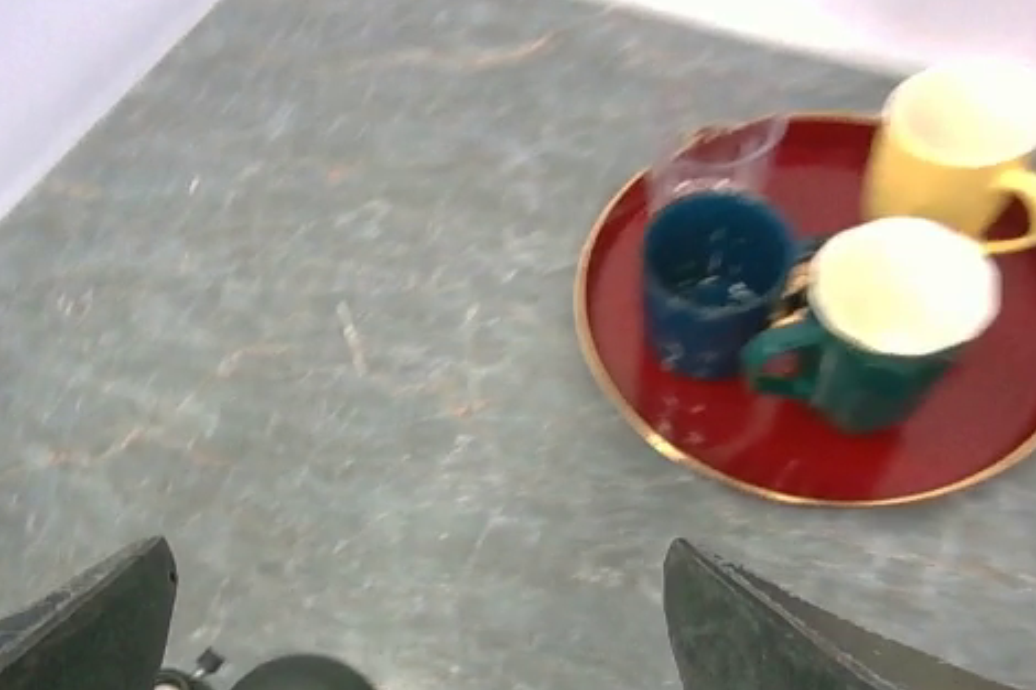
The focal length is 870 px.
How far away from the viewer does the dark green mug at (904, 289) sit? Reply in plain English. That's 42.5 cm.
Tell me the distance from the viewpoint to the tray. Reply in plain English. Its depth is about 50.5 cm.
Estimate, in the real 3D scene, the distance from the dark green mug at (904, 289) to the tray at (1017, 384). Reply in plain English. Close to 14.4 cm.
What does the dark green mug at (904, 289) measure across? Reply in plain English. 11.2 cm, roughly.
